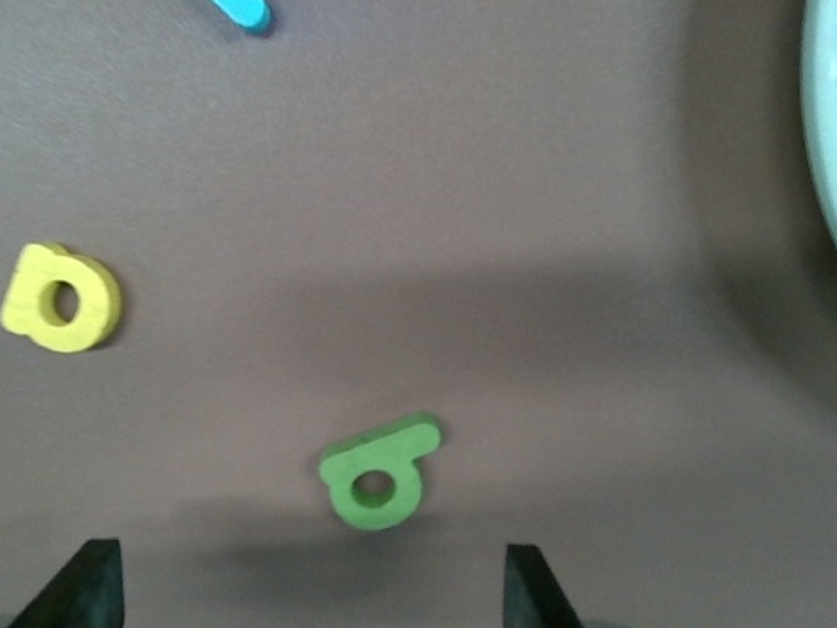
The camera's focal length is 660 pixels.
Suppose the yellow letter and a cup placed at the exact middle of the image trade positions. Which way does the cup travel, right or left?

left

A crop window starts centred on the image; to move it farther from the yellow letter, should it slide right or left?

right

